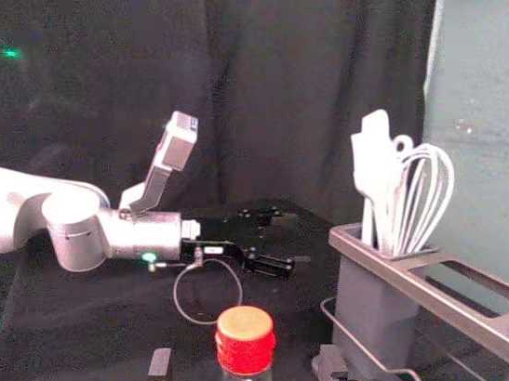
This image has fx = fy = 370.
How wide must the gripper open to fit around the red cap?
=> Approx. 0.030 m
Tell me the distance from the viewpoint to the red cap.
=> Approx. 0.180 m
